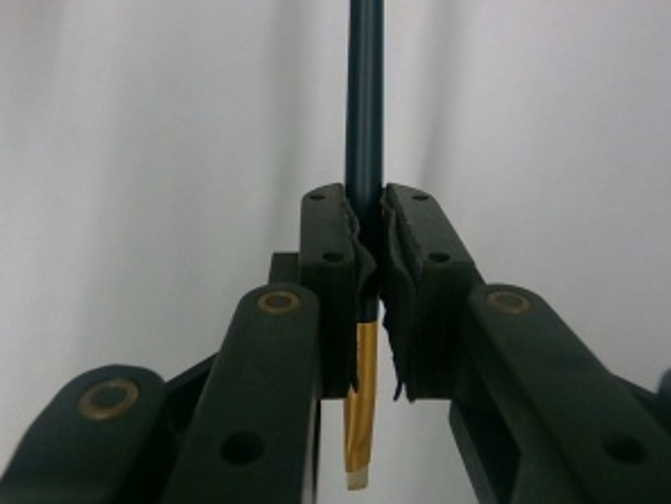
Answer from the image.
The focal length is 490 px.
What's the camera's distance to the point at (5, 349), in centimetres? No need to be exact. Its depth is about 16 cm.
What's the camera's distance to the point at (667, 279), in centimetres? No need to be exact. Its depth is about 16 cm.
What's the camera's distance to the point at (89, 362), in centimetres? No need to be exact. Its depth is about 16 cm.
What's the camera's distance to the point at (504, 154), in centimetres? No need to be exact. Its depth is about 15 cm.
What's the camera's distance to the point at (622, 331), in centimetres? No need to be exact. Its depth is about 16 cm.
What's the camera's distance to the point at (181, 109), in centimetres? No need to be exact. Its depth is about 15 cm.
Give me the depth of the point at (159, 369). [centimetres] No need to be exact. Around 16 cm.
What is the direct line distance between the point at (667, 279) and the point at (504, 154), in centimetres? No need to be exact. Straight line: 7 cm.
